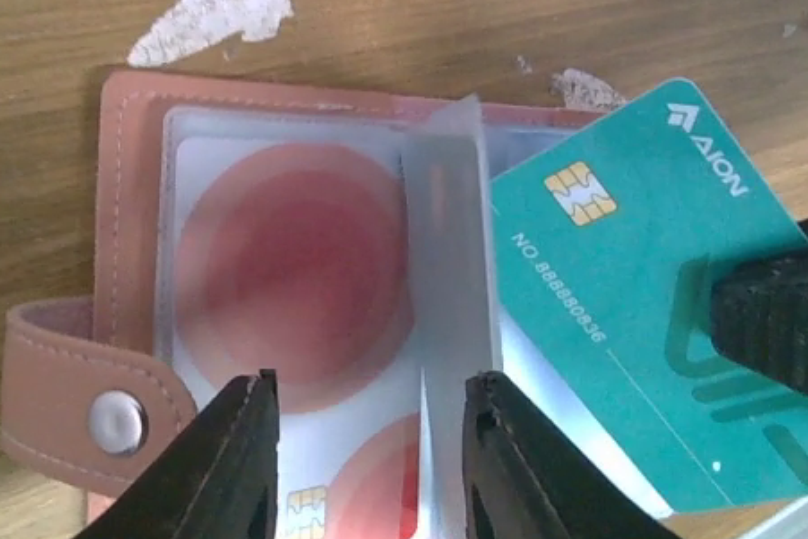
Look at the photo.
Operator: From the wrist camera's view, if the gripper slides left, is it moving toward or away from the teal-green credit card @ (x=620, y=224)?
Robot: away from
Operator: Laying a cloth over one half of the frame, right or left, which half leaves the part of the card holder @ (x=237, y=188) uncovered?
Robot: right
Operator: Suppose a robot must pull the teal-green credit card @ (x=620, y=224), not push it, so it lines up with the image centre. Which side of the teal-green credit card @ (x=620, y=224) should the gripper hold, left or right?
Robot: left
